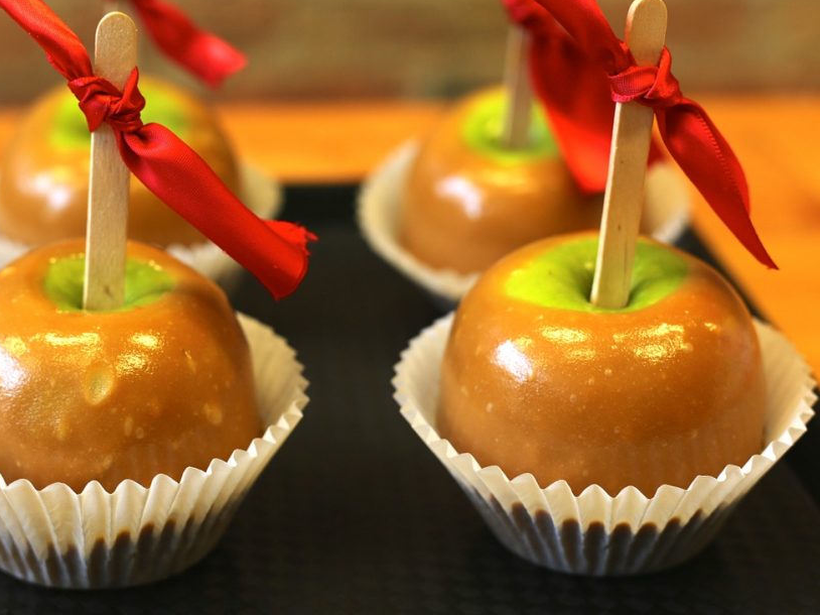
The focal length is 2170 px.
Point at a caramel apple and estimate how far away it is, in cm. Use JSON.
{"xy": [601, 372], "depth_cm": 50.0}
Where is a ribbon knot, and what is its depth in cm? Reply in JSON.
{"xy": [648, 85], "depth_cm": 49.7}
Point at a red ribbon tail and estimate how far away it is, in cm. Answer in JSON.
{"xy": [217, 209], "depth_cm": 51.4}
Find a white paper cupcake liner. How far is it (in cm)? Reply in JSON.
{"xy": [94, 512], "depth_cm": 50.5}
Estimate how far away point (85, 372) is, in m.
0.499
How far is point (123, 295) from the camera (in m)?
0.519
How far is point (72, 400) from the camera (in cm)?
49.9
